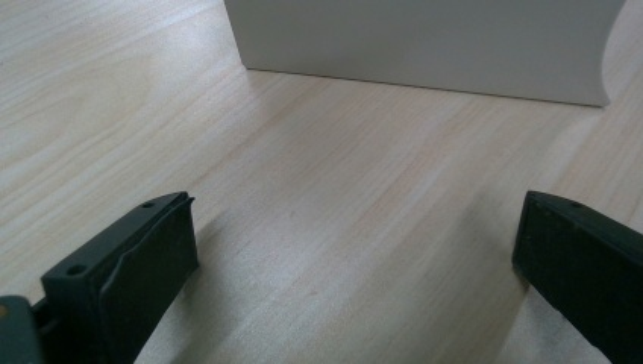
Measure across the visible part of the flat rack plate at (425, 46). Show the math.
Physical size: about 12.5 cm
Edge pixels: (240, 53), (602, 53)
Apparent size = 602 - 240 = 362 px
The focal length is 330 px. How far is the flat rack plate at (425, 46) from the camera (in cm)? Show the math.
Depth = focal length * physical size / apparent size = 330 * 12.5 / 362 = 11.4 cm
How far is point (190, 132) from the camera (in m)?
0.120
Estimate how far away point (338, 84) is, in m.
0.130
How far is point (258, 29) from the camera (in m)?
0.119
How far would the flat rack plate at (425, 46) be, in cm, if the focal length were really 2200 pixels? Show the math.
Depth = focal length * physical size / apparent size = 2200 * 12.5 / 362 = 76.0 cm
